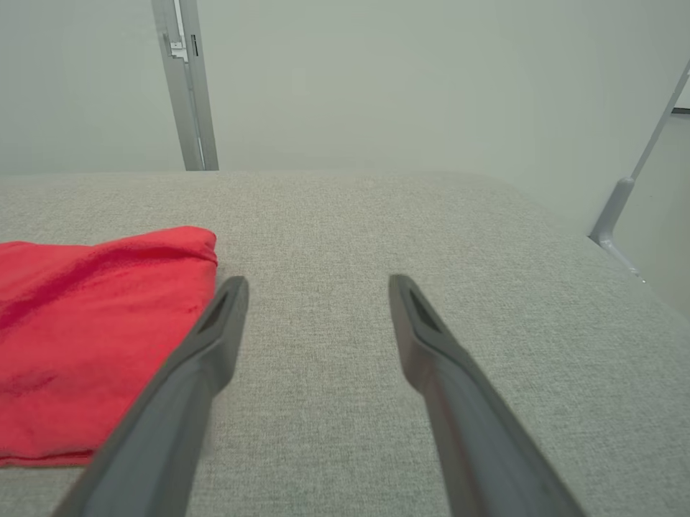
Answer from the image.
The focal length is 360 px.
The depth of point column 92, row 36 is 58 cm.
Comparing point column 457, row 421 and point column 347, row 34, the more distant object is point column 347, row 34.
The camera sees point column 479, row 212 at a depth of 39 cm.
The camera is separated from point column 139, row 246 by 22 cm.
